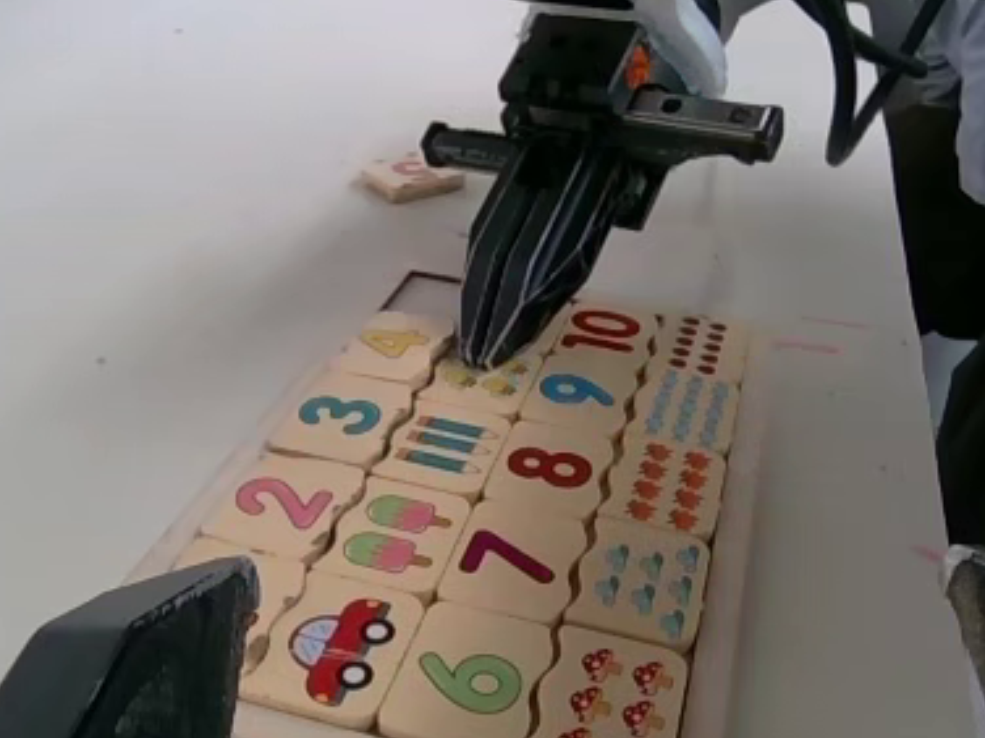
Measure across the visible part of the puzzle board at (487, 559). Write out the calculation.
True size ≈ 13.0 cm
Edges: (184, 513), (741, 599)
Apparent size = √((741 - 184)² + (599 - 513)²) = 564 px
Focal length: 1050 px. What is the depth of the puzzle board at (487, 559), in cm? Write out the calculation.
Distance = focal length · true size / apparent size = 1050 · 13.0 / 564 = 24.2 cm
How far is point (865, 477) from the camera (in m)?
0.280
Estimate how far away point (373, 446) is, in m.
0.266
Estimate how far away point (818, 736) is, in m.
0.209
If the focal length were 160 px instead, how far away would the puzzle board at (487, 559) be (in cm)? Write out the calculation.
Distance = focal length · true size / apparent size = 160 · 13.0 / 564 = 3.7 cm
